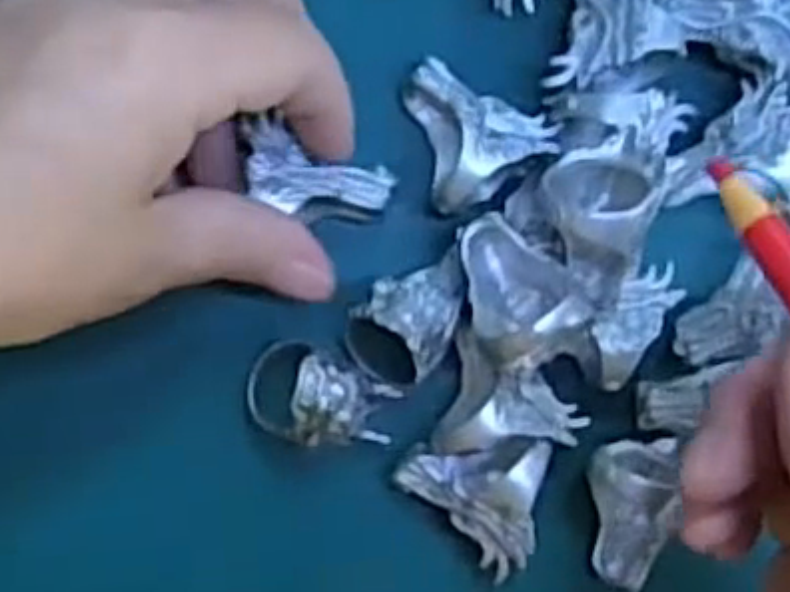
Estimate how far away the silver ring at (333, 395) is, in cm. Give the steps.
Edges: (243, 393), (403, 393)
True size ≈ 3.9 cm
Apparent size = 403 - 243 = 160 px
Focal length ≈ 1280 px
Distance = focal length × true size / apparent size = 1280 × 3.9 / 160 = 31.2 cm
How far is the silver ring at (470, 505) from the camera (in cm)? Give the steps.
Edges: (394, 474), (547, 474)
True size ≈ 3.8 cm
Apparent size = 547 - 394 = 153 px
Distance = focal length × true size / apparent size = 1280 × 3.8 / 153 = 31.8 cm
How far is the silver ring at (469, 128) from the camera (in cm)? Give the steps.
Edges: (414, 68), (505, 184)
True size ≈ 3.6 cm
Apparent size = √((505 - 414)² + (184 - 68)²) = 147 px
Distance = focal length × true size / apparent size = 1280 × 3.6 / 147 = 31.3 cm
